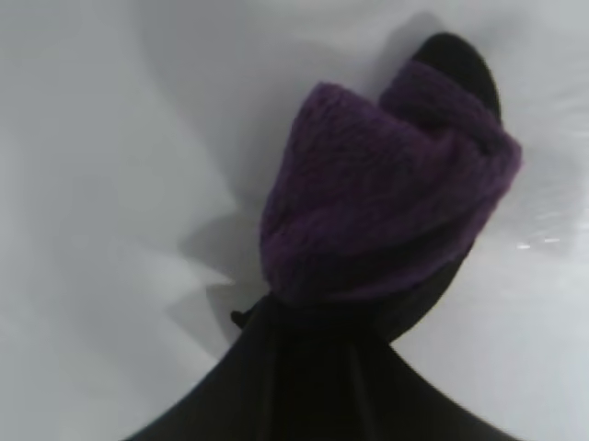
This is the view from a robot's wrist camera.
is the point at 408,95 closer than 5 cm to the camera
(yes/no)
no
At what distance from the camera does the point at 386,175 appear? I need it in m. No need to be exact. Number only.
0.11
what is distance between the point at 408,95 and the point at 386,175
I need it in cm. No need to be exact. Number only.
2
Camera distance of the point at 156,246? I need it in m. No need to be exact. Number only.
0.16
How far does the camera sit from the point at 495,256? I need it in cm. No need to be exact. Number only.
13
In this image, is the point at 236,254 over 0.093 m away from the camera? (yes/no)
yes
